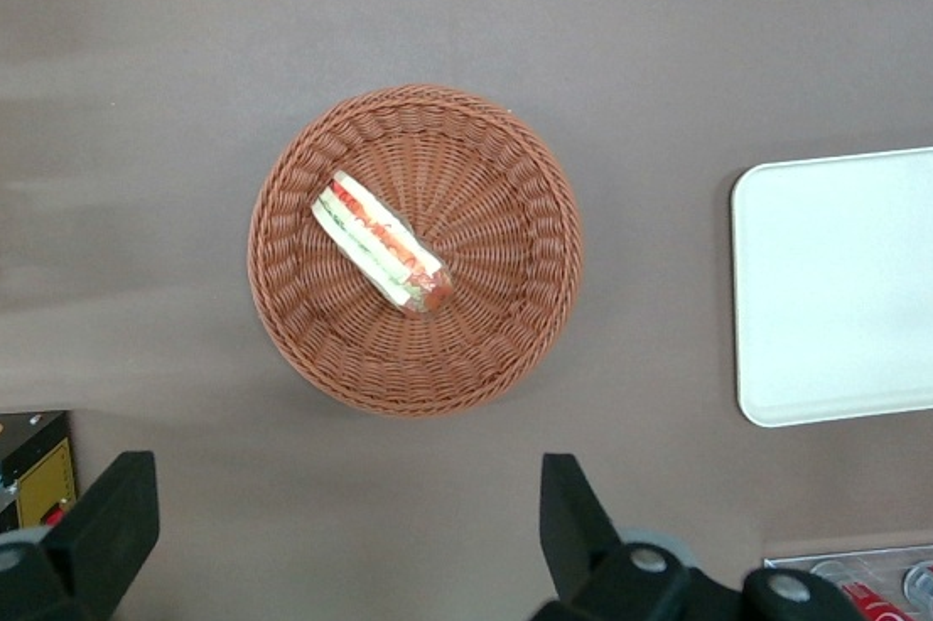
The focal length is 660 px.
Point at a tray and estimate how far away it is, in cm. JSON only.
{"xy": [846, 289], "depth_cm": 65.1}
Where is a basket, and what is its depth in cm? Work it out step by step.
Location: (517, 329)
Endpoints: (296, 370), (533, 133)
Size in pixels = sqrt((533 - 296)^2 + (370 - 133)^2) = 335 px
True size ≈ 29.4 cm
Depth = focal length * true size / size in pixels = 660 * 29.4 / 335 = 57.9 cm
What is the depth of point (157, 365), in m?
0.633
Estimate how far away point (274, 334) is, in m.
0.579
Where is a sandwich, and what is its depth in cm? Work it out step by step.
Location: (383, 243)
Endpoints: (357, 266), (403, 223)
Size in pixels = sqrt((403 - 357)^2 + (266 - 223)^2) = 63 px
True size ≈ 5.0 cm
Depth = focal length * true size / size in pixels = 660 * 5.0 / 63 = 52.4 cm
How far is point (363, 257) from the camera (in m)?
0.531
